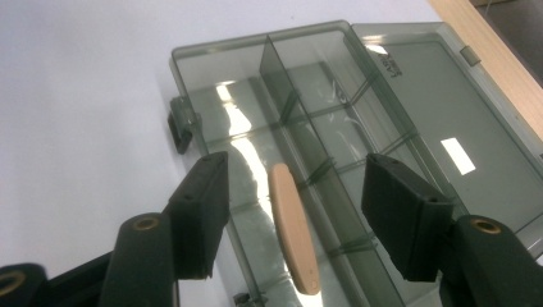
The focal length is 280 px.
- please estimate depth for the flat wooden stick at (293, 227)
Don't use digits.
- Seventeen centimetres
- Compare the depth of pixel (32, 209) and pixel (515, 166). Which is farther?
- Pixel (515, 166)
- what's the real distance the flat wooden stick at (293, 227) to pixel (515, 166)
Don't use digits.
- Nineteen centimetres
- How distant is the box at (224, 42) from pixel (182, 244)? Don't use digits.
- Fourteen centimetres
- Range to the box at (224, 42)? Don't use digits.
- Eighteen centimetres
